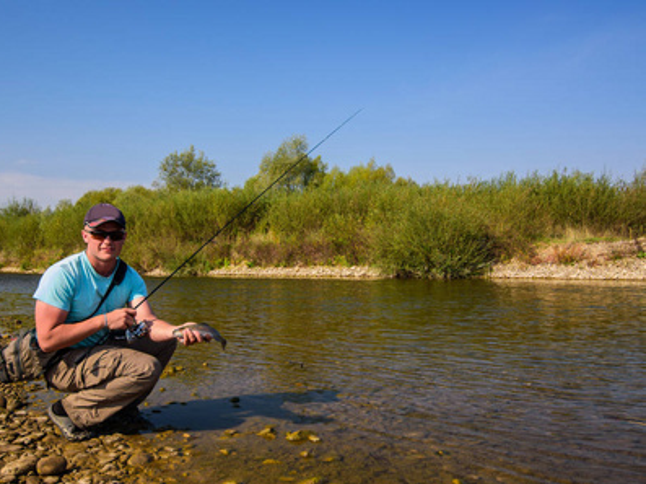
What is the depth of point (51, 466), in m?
2.981
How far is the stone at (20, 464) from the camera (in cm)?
298.8
